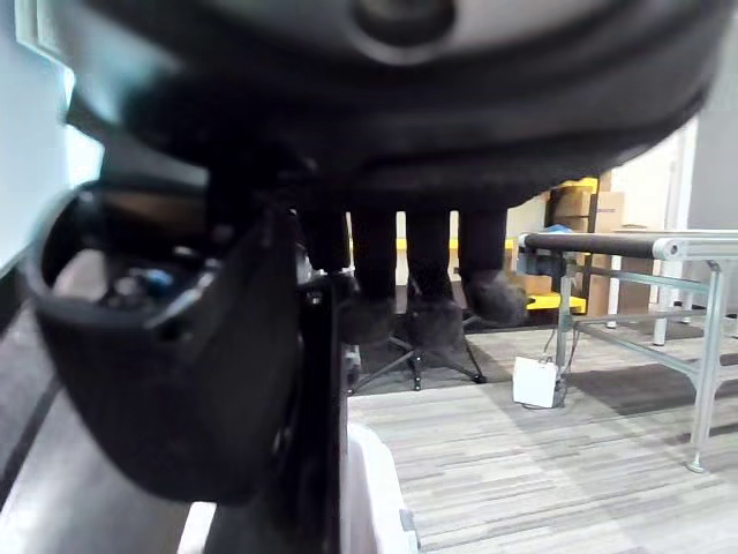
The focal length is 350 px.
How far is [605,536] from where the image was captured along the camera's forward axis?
84.6 centimetres

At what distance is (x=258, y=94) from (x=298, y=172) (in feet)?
0.05

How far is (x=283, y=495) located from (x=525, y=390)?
1.56 m

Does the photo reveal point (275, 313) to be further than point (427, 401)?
No

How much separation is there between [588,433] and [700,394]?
359 millimetres

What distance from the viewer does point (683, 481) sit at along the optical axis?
3.256ft

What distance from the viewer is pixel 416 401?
143.8cm

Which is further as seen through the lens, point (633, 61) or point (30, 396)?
point (30, 396)

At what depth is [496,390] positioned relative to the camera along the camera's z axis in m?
1.53

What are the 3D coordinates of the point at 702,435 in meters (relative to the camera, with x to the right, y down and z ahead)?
(1.078, 0.504, 1.128)

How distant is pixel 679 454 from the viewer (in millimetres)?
1108

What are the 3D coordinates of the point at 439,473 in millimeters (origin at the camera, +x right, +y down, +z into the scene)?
(190, 571, 1041)

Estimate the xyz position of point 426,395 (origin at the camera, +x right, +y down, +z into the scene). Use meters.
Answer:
(0.212, 0.480, 1.482)

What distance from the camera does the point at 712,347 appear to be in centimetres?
107.1

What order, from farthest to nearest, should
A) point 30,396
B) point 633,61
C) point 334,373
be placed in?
point 30,396 → point 334,373 → point 633,61

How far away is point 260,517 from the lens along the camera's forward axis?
0.291ft

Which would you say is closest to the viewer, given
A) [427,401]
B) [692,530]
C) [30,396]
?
[30,396]

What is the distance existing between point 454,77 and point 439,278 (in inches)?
2.97

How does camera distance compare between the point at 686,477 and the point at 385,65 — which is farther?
the point at 686,477

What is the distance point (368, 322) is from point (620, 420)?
1591mm

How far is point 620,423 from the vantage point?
1284 mm

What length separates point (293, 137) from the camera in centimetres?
5.4

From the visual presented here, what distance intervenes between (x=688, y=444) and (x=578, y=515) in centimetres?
57.5
